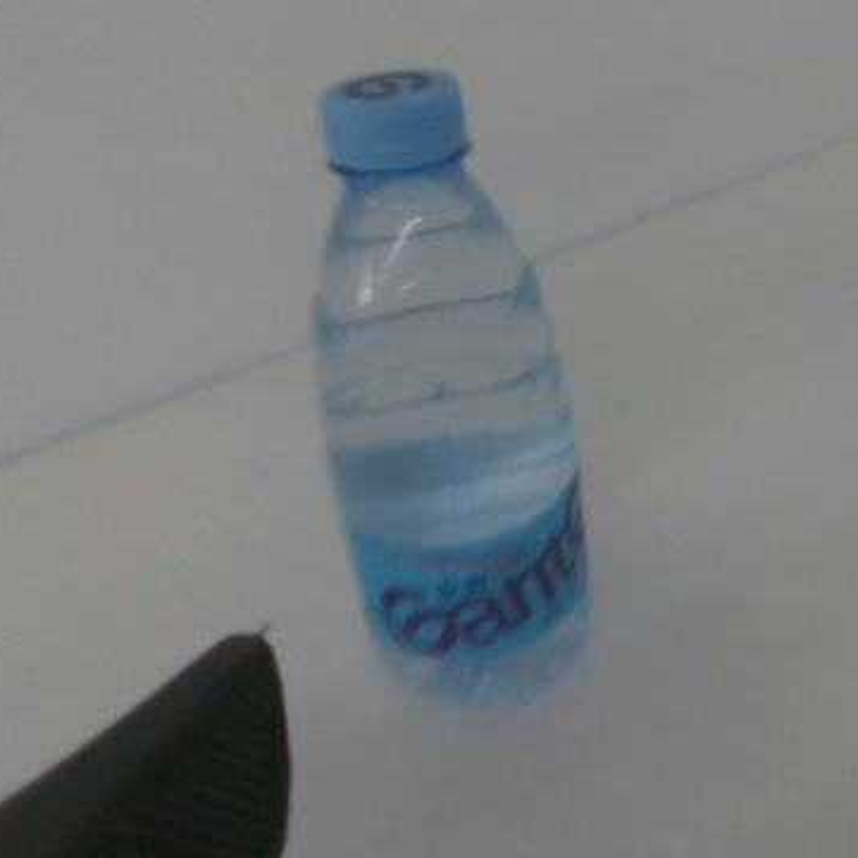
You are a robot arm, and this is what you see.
### How far are the pincers' tips from the bottle seen at (451, 406), in metres?
0.146 m

